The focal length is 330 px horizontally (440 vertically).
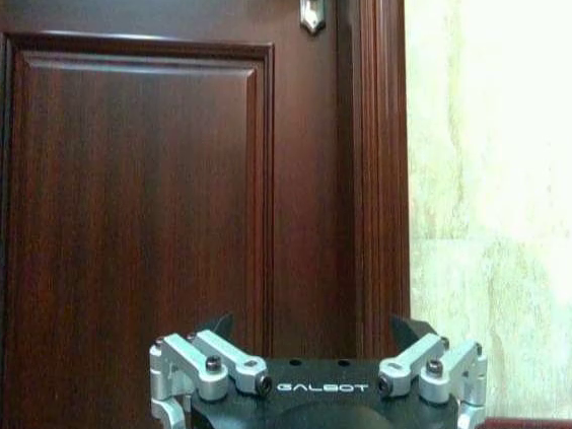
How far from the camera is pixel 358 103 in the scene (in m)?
0.512

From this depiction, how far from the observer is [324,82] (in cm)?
60.4

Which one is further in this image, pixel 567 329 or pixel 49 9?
pixel 49 9

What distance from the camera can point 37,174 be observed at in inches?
22.12

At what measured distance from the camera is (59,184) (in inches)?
22.22

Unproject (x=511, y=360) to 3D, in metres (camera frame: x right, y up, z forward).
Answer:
(0.349, -0.169, 0.498)

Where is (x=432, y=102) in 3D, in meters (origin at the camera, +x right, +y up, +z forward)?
(0.232, 0.132, 0.513)

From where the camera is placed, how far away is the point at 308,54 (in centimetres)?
60.5

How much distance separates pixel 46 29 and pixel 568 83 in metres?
0.883

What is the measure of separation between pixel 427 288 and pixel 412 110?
0.208 meters

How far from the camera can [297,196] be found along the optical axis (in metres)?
0.592

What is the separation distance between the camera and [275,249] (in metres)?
0.585

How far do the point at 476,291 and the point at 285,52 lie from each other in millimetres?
442

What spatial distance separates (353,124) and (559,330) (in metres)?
0.406

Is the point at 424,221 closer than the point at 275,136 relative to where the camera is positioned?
Yes

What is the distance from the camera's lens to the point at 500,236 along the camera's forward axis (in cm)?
50.8

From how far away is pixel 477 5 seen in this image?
1.733 feet

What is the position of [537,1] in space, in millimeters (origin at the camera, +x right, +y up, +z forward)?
(420, 267, 536)

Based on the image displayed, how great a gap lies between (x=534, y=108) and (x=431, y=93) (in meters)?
0.178

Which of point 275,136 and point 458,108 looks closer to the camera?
point 458,108

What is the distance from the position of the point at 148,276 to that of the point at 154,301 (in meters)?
0.034
